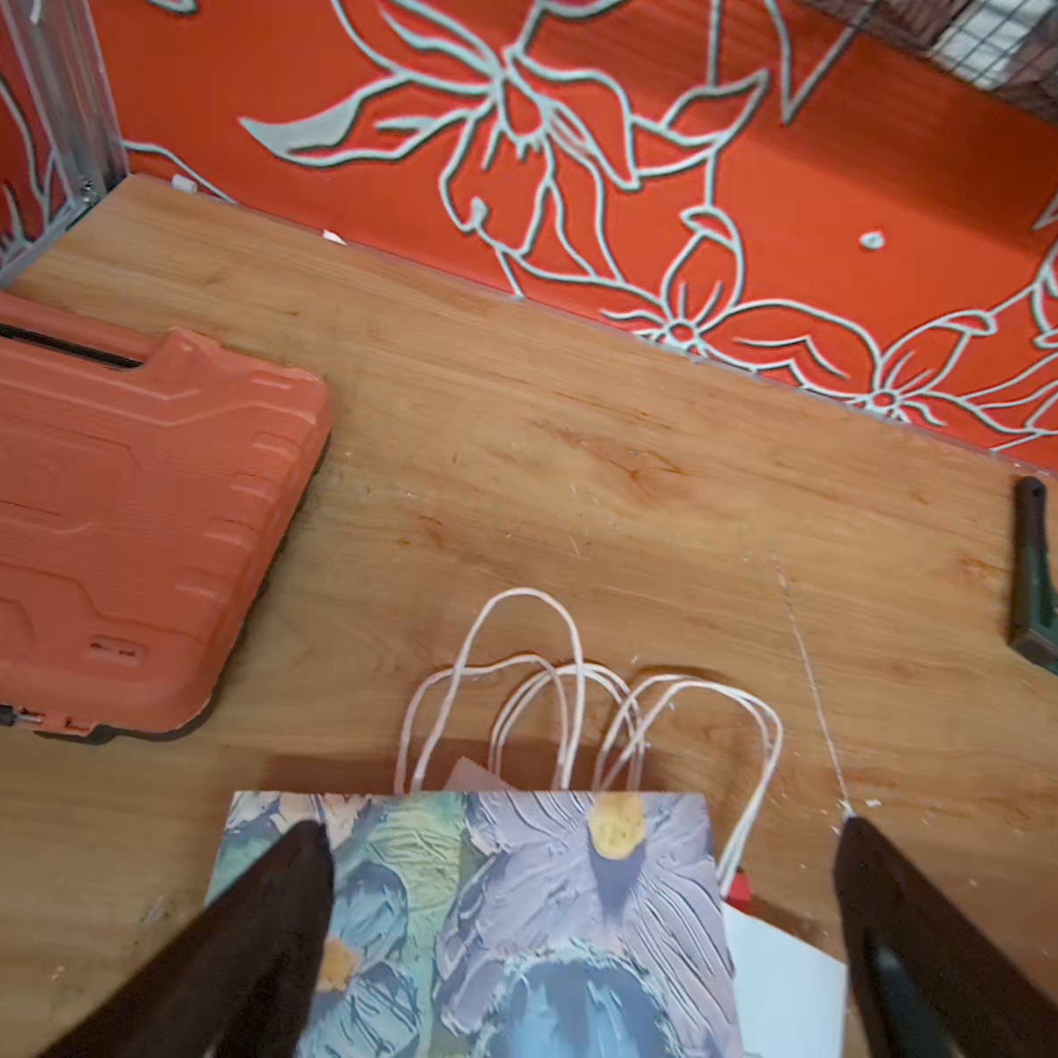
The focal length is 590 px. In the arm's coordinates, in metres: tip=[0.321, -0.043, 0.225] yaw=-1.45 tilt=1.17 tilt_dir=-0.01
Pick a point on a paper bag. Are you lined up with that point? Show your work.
Paper bag: pixel (483, 916)
Where the gripper would land if it went straight down: (437, 953)
Error right in the picture ≈ 0.017 m
Error up in the picture ≈ 0.012 m
Picture right, in the arm's axes = (cos(yaw), sin(yaw)) = (cos(-1.45), sin(-1.45)) = (0.121, -0.993)
Picture up, in the arm's axes = (-sin(yaw), cos(yaw)) = (0.993, 0.121)
Move = error right · picture right + error up · picture up = 0.017 · (0.121, -0.993) + 0.012 · (0.993, 0.121) = (0.014, -0.015) m
Target = tip + move = (0.321, -0.043) + (0.014, -0.015) = (0.335, -0.058) m
Length of the move = √(0.014² + (-0.015)²) = 0.021 m
Lined up (within 0.02 m)? 0.021 ≥ 0.02, so no
